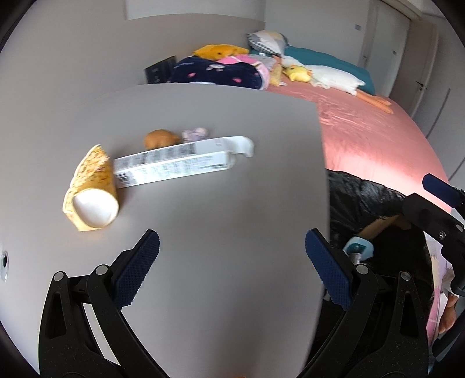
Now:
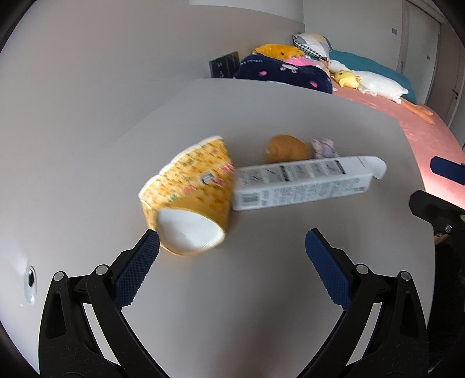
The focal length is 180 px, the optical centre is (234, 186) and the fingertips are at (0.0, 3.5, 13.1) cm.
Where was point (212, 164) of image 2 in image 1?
[97, 162]
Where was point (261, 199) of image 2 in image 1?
[131, 178]
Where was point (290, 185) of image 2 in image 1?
[145, 166]
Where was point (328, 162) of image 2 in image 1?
[182, 146]
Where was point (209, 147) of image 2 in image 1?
[93, 153]
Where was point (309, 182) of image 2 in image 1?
[159, 163]
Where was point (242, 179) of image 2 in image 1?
[118, 165]
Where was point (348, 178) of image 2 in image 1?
[197, 157]
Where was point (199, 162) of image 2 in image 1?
[89, 165]
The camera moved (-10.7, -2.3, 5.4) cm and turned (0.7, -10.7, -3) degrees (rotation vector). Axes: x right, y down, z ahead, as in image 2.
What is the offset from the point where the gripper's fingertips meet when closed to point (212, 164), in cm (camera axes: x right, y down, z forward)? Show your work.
Same point in image 1: (97, 162)
Lens distortion: too large to triangulate
Depth: about 13.9 cm
Right of the camera = (x - centre x) * depth / focal length = (212 - 234) * 13.9 / 180 = -1.7 cm
Down from the camera = (y - centre y) * depth / focal length = (164 - 186) * 13.9 / 180 = -1.7 cm
Offset = (right, down, depth) - fingertips = (-1.7, -1.7, 13.9) - (0.0, 3.5, 13.1) = (-1.7, -5.2, 0.8) cm
Between the fingers? no
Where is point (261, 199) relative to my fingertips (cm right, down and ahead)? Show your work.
Same point in image 1: (131, 178)
Lens distortion: too large to triangulate
Depth: about 15.0 cm
Right of the camera = (x - centre x) * depth / focal length = (261 - 234) * 15.0 / 180 = 2.2 cm
Down from the camera = (y - centre y) * depth / focal length = (199 - 186) * 15.0 / 180 = 1.1 cm
Offset = (right, down, depth) - fingertips = (2.2, 1.1, 15.0) - (0.0, 3.5, 13.1) = (2.2, -2.4, 1.9) cm
Between the fingers? no
